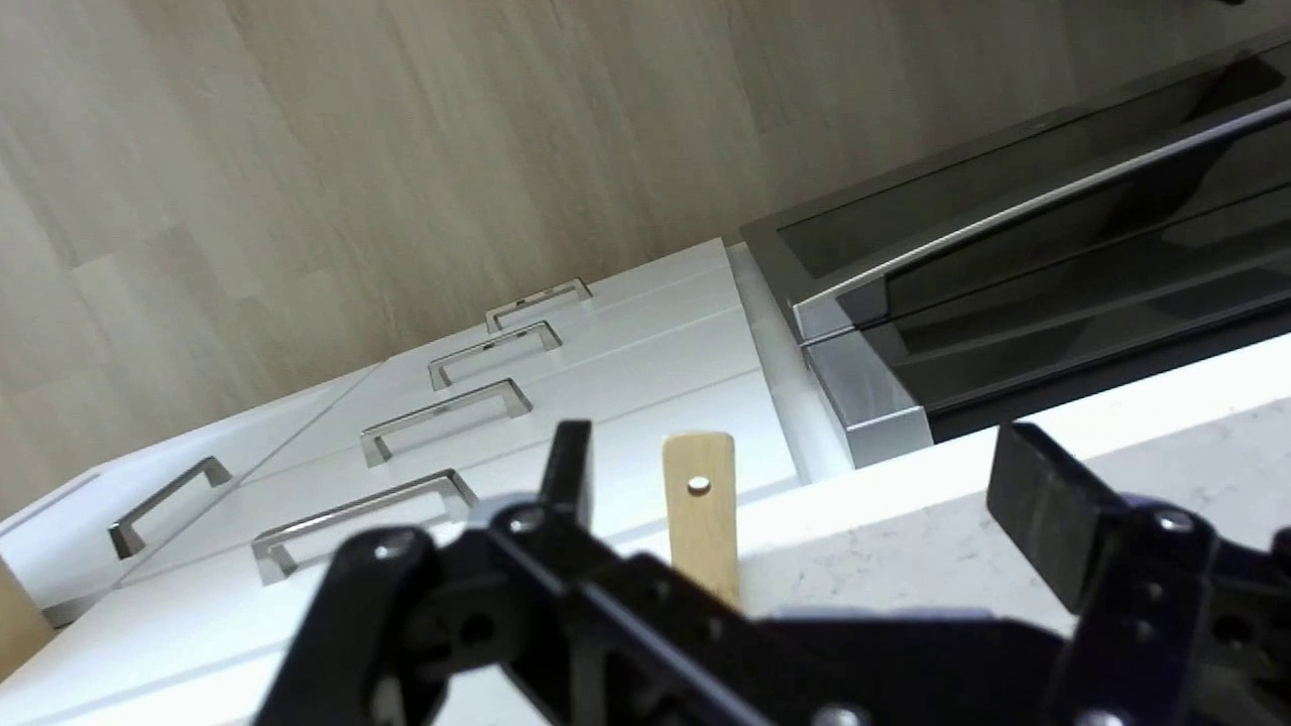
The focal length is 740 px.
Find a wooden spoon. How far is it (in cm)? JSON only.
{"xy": [702, 520], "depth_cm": 26.2}
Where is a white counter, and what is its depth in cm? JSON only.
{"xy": [889, 565], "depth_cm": 27.5}
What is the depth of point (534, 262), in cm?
122.6
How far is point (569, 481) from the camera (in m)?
0.130
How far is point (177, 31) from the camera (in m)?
1.132
